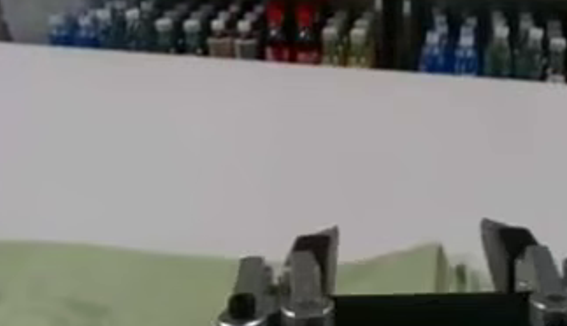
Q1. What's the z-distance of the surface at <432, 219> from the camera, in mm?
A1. 436

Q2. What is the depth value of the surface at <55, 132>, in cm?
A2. 60.1

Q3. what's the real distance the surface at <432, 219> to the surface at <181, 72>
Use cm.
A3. 37.6

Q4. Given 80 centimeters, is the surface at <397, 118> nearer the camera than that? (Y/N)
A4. Y

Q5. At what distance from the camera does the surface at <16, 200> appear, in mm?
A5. 510

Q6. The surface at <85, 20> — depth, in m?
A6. 1.613

